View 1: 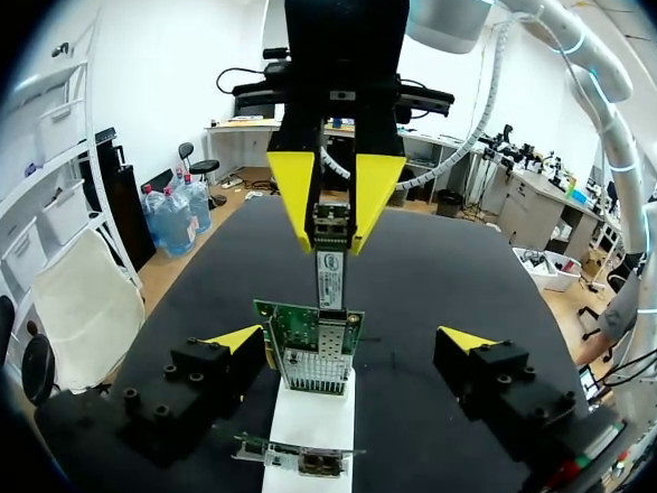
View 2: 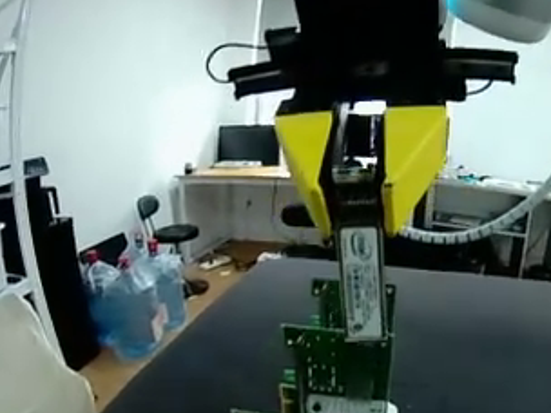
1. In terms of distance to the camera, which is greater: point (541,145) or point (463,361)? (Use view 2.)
point (541,145)
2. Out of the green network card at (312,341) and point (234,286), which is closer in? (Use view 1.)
the green network card at (312,341)
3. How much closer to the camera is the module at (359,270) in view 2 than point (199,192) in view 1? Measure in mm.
1477 mm
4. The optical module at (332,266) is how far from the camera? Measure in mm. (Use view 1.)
115 mm
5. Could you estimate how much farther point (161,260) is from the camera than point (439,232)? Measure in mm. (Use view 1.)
964 mm
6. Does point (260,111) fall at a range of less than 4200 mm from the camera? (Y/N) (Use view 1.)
Y
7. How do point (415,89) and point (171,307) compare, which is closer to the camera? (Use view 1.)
point (415,89)
